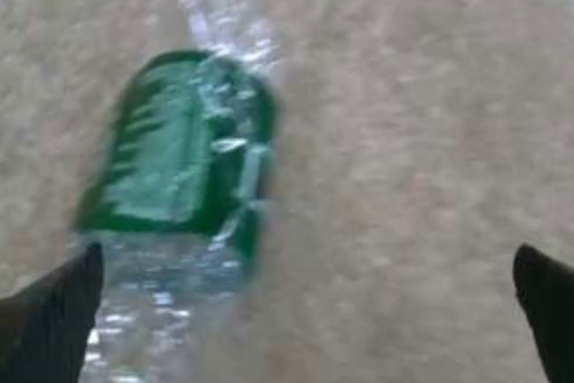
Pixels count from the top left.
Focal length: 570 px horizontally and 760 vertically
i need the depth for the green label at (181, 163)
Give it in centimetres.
20 cm.
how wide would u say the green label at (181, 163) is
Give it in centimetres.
6 cm.
